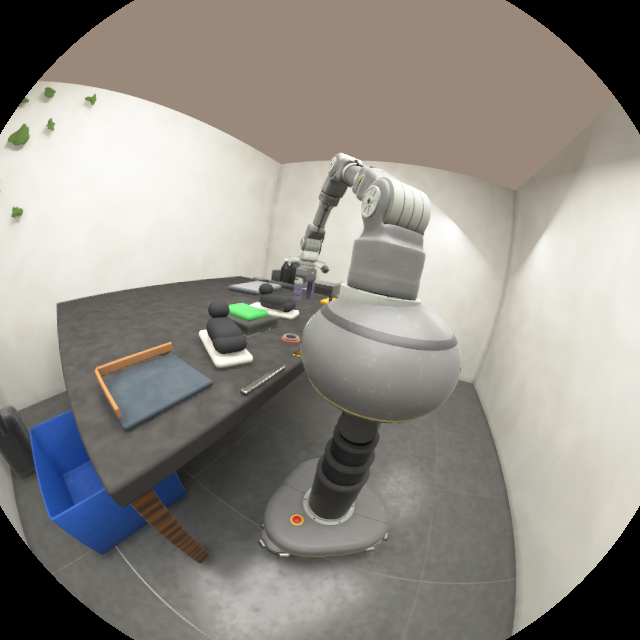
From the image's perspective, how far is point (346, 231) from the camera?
2526 millimetres

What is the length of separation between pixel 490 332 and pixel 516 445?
145.9cm

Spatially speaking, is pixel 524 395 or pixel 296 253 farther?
pixel 296 253

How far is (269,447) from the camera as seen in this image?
1.163 m

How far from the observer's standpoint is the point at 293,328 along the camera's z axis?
1.000 m

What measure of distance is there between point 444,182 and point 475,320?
1612mm

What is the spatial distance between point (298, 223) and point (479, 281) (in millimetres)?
2342

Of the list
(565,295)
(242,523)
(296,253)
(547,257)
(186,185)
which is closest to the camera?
(242,523)

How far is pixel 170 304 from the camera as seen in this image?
104.5cm

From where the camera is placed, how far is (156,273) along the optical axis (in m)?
1.623

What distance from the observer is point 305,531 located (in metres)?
0.518

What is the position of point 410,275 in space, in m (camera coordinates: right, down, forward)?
(0.155, -0.076, 0.356)

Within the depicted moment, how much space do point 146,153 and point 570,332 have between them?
3294mm

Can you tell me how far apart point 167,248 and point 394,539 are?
2641mm

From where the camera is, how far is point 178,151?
1.333m

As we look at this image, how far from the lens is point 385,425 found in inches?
58.67

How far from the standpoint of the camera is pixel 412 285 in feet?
1.193

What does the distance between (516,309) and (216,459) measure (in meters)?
2.649

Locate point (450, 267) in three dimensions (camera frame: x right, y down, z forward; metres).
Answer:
(1.438, -0.578, 2.122)

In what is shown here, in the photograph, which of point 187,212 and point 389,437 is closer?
point 389,437

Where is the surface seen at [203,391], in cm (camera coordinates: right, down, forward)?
(-28.2, 17.3, 47.0)

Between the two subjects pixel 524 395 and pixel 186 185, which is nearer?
pixel 524 395

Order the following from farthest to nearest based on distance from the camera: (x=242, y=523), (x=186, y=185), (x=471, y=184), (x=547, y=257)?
1. (x=471, y=184)
2. (x=186, y=185)
3. (x=547, y=257)
4. (x=242, y=523)
